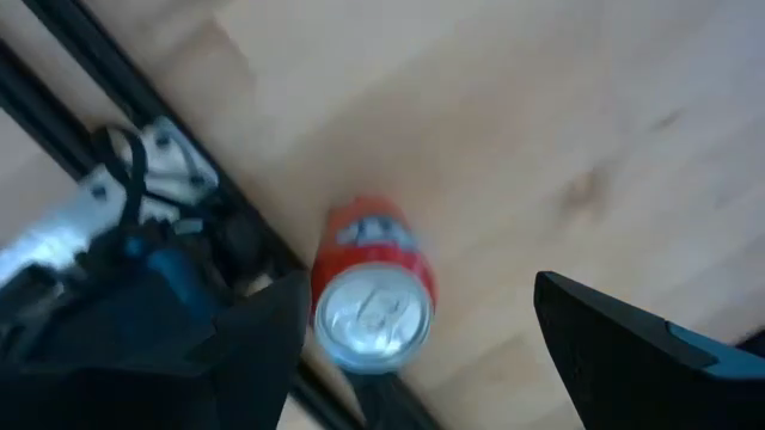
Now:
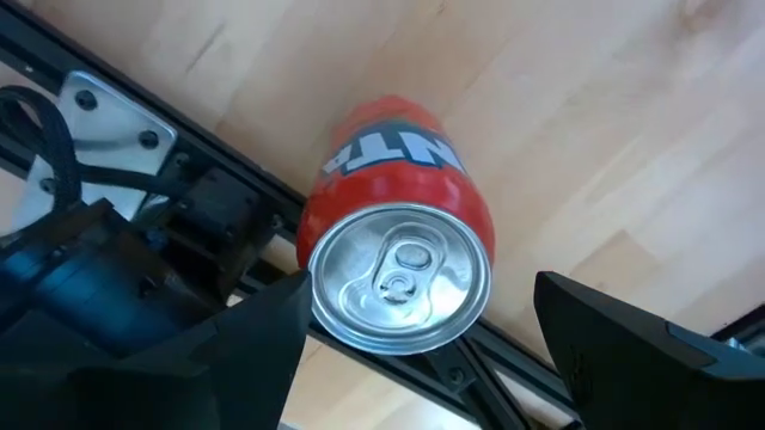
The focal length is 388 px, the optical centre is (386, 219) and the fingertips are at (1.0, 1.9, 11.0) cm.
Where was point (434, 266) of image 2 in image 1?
[398, 311]
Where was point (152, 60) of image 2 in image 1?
[217, 128]
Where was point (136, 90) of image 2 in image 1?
[198, 143]
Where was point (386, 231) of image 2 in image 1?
[373, 285]
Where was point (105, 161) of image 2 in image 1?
[159, 188]
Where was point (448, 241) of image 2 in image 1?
[410, 297]
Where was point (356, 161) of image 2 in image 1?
[361, 237]
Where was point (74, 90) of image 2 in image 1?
[156, 131]
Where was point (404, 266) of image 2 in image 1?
[379, 309]
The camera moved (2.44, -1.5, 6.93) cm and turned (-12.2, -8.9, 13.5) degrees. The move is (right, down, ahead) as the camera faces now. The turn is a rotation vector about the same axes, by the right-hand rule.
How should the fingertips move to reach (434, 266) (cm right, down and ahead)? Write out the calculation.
Same point in image 1: (398, 311)
Lens distortion: small
Without the rotation = (398, 311) rotated by (12.2, 8.9, -13.5) degrees = (469, 216)
Disparity in y = 216 − 266 = -50 px
Pixels from centre = 216 − 219 = -3 px
Depth = (focal length × move down − pixels from centre × move ahead) / disparity = (388 × (-1.5) − (-3) × 6.93) / (-50) = (-582 − (-20.79)) / (-50) = -561.21 / (-50) = 11.2 cm
Right of the camera = (x − centre x) × depth / focal length = (434 − 386) × 11.2 / 388 = 1.4 cm
Down from the camera = (y − centre y) × depth / focal length = (266 − 219) × 11.2 / 388 = 1.4 cm
Offset = (right, down, depth) − fingertips = (1.4, 1.4, 11.2) − (1.0, 1.9, 11.0) = (0.4, -0.5, 0.2) cm
Between the fingers? yes
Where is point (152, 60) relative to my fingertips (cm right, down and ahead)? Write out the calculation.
Same point in image 1: (217, 128)
Lens distortion: small
Without the rotation = (217, 128) rotated by (12.2, 8.9, -13.5) degrees = (250, 81)
Disparity in x = 250 − 152 = 98 px
Pixels from centre = 250 − 386 = -136 px
Depth = (focal length × move right − pixels from centre × move ahead) / disparity = (388 × 2.44 − (-136) × 6.93) / 98 = (946.72 − (-942.48)) / 98 = 1889.2 / 98 = 19.3 cm
Right of the camera ≈ -11.8 cm
Down from the camera ≈ -8.0 cm
Offset = (right, down, depth) − fingertips = (-11.8, -8.0, 19.3) − (1.0, 1.9, 11.0) = (-12.8, -9.9, 8.3) cm
Between the fingers? no
